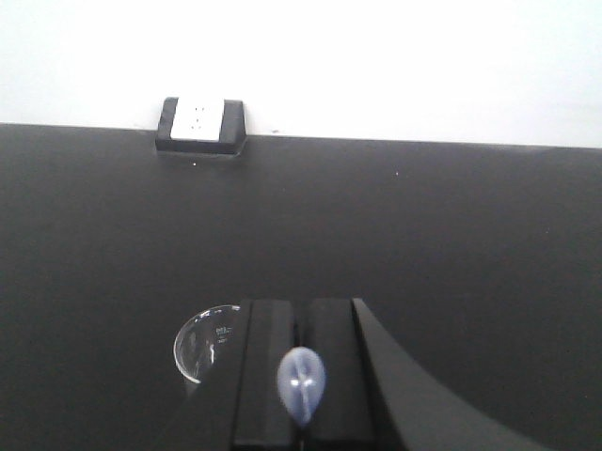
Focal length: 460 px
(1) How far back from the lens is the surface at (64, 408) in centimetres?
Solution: 41.2 cm.
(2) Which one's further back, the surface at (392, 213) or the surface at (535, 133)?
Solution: The surface at (535, 133).
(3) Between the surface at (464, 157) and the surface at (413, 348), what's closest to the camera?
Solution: The surface at (413, 348).
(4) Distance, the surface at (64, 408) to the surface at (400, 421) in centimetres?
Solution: 42.6 cm.
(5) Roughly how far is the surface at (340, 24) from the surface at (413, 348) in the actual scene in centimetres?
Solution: 53.5 cm.
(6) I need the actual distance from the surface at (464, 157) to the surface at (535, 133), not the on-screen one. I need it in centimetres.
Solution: 14.6 cm.
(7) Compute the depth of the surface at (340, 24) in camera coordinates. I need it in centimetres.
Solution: 76.5 cm.
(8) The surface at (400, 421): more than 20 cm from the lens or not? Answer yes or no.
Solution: No.
